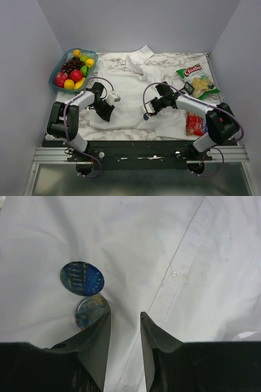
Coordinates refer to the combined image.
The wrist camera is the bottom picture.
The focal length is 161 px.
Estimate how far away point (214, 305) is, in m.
0.28
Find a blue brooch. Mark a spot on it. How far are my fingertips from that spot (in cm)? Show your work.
Where the fingertips would meet: at (125, 316), depth ~ 14.9 cm
Blue brooch: at (82, 278), depth ~ 17.1 cm
Forward = object depth - fingertip depth = 17.1 - 14.9 = 2.2 cm
Right of the fingertips ~ -4.7 cm
Down from the fingertips ~ -3.7 cm
Straight-line distance = sqrt(forward**2 + right**2 + down**2) = sqrt(2.2**2 + (-4.7)**2 + (-3.7)**2) = 6.4 cm
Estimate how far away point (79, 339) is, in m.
0.09
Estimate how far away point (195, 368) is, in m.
0.03
